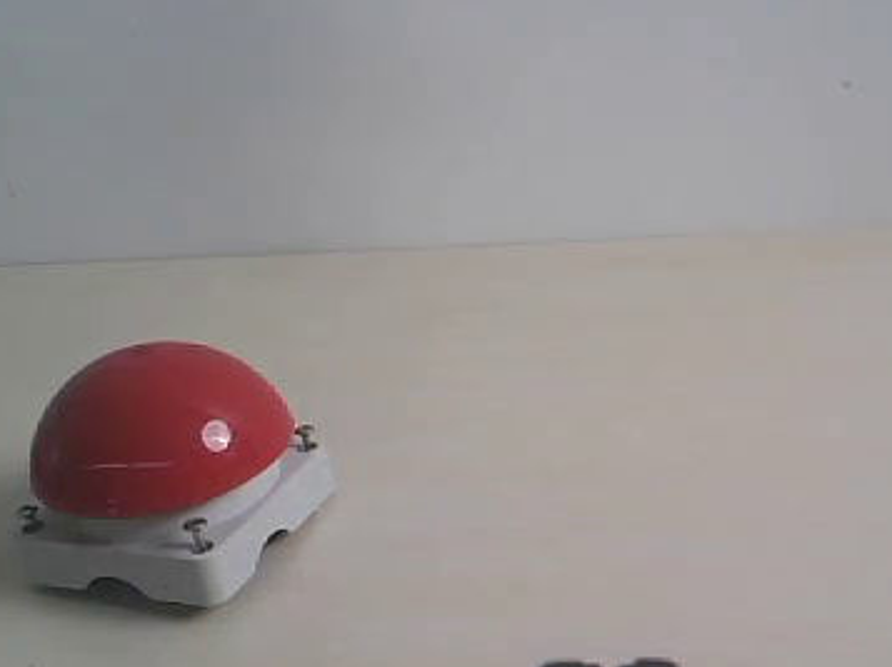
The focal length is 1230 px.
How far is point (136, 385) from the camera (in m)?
0.426
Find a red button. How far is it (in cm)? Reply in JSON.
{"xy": [158, 435], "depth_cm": 41.6}
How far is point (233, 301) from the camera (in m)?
0.660
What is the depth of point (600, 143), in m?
0.686
